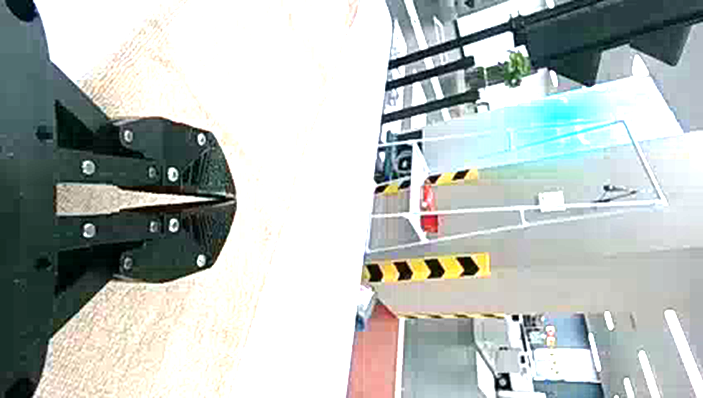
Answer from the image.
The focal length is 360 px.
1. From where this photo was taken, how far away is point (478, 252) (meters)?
2.00
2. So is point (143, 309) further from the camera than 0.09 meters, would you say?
yes
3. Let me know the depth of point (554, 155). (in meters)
2.18
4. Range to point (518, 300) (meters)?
2.25
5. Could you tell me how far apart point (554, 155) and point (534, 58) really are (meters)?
0.66
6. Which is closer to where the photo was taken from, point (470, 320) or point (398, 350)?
point (398, 350)
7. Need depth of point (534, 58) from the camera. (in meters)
1.80
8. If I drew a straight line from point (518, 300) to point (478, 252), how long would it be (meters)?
0.54
